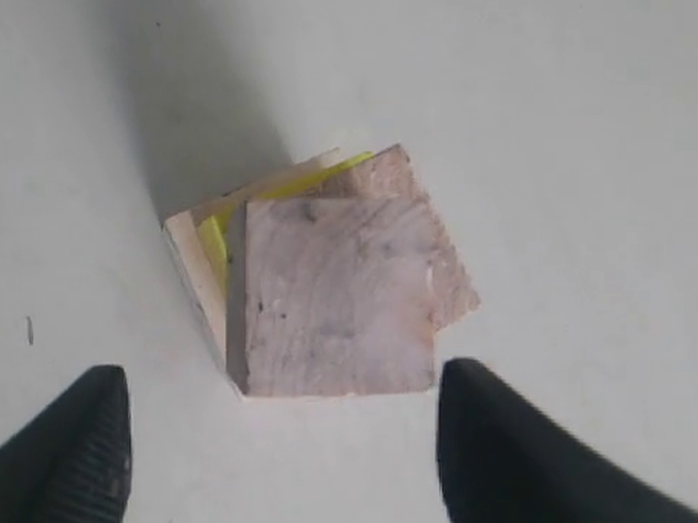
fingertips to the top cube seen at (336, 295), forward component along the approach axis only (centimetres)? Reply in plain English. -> Along where the gripper points, the separation between its tips and the top cube seen at (336, 295) is 2.9 cm.
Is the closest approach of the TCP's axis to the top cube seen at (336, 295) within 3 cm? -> yes
